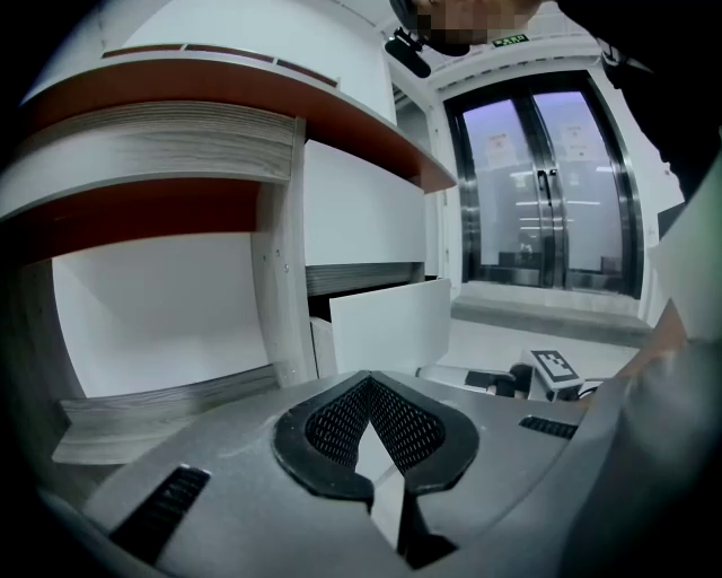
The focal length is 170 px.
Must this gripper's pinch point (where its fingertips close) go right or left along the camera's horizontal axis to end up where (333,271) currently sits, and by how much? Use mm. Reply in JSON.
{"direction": "left", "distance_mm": 39}

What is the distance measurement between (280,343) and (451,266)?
1.68 metres

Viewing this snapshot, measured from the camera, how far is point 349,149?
18.5 centimetres

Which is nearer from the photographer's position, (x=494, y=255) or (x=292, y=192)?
(x=292, y=192)

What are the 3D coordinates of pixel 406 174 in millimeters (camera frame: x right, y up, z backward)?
(73, 191, -254)

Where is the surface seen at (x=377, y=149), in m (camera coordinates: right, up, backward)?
(0.018, 0.180, -0.188)

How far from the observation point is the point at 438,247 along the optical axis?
1744 millimetres

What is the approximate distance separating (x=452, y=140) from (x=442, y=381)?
91.76 inches

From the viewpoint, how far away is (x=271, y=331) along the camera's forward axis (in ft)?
0.88

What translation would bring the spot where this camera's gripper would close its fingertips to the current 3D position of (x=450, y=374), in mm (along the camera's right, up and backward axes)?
(81, -36, -43)

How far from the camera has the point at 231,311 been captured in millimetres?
305

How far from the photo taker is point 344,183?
15.3 centimetres

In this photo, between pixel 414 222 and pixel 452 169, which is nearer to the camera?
pixel 414 222

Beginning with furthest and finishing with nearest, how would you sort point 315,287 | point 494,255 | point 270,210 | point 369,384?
point 494,255
point 270,210
point 315,287
point 369,384

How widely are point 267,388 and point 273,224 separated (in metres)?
0.34

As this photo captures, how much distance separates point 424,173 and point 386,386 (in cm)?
30.8

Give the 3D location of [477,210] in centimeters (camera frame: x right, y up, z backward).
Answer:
(123.5, 83.1, -156.0)

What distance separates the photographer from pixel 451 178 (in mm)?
263

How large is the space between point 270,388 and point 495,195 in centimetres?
224.3

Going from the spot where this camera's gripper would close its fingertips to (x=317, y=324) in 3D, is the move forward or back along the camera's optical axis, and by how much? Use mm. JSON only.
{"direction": "forward", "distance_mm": 40}

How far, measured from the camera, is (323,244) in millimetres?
146

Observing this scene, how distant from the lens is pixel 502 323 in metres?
1.16

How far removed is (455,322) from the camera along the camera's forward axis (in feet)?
4.60

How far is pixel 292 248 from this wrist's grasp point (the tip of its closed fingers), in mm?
114

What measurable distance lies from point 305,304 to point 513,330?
158.1cm

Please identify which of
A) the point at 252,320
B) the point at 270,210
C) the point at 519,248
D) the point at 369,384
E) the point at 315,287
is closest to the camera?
the point at 369,384

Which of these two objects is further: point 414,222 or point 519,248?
point 519,248
